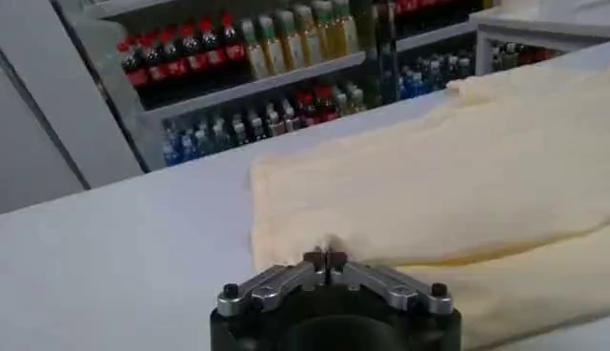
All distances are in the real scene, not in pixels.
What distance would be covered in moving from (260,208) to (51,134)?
6.173ft

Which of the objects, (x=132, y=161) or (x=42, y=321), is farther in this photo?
(x=132, y=161)

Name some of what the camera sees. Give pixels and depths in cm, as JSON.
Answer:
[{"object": "garment", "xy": [448, 172], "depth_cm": 32.0}]

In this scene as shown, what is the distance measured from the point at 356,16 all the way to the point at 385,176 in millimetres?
1031

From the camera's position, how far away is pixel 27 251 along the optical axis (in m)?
0.380

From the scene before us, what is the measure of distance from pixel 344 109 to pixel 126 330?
3.835 ft

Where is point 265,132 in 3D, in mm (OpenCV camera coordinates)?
(-169, -198, 1314)

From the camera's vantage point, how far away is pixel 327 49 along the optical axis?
3.940 feet

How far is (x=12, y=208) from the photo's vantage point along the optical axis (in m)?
1.829

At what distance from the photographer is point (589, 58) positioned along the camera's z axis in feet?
1.656

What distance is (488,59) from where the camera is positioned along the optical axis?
3.609 ft

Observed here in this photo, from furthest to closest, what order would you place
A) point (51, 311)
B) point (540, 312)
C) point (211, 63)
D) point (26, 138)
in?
point (26, 138), point (211, 63), point (51, 311), point (540, 312)

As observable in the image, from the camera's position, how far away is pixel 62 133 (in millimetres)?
1674

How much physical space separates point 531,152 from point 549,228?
11.4 cm

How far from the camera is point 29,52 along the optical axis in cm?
149.1

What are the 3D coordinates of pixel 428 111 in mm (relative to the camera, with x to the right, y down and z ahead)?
(180, -101, 460)

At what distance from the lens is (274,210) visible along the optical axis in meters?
0.332

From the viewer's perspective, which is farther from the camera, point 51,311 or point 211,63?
point 211,63
